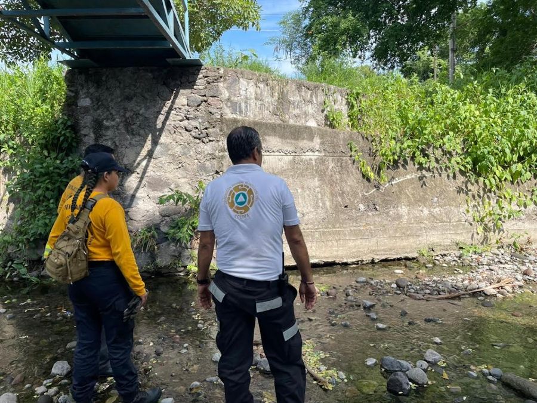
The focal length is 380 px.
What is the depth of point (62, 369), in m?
3.018
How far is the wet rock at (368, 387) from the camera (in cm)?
281.6
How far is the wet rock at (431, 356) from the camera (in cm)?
318.0
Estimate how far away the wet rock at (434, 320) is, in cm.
403.9
